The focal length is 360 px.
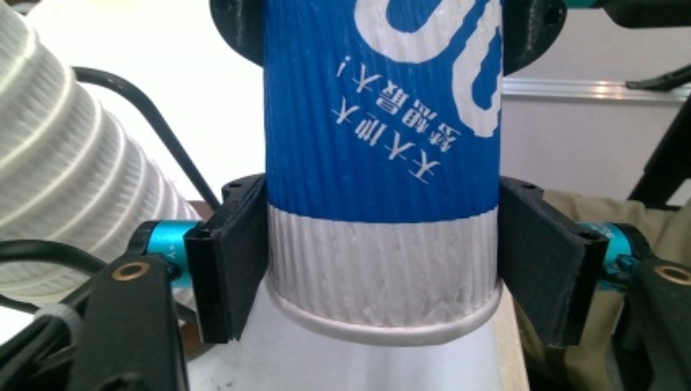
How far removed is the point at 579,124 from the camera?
1.060 meters

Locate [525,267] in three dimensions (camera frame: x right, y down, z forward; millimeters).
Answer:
(41, 17, 81)

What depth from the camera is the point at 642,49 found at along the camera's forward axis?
3.717 ft

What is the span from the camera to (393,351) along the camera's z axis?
0.637 ft

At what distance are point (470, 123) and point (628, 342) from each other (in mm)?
51

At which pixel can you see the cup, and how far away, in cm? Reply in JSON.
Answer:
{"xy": [380, 188], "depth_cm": 7.3}

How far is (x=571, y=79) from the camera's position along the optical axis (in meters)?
1.140

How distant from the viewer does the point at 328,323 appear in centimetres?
8.0

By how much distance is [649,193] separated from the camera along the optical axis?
47.6 centimetres

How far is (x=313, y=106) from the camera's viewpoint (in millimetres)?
71

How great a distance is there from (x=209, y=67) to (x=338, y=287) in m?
0.343

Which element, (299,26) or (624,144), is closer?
(299,26)

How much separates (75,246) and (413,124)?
0.417 feet

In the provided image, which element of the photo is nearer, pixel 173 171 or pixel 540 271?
pixel 540 271

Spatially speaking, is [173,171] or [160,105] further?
[160,105]

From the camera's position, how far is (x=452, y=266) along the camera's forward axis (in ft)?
0.255

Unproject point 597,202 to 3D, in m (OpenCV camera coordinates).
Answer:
(0.237, 0.007, 0.330)

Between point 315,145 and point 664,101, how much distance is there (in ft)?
4.661
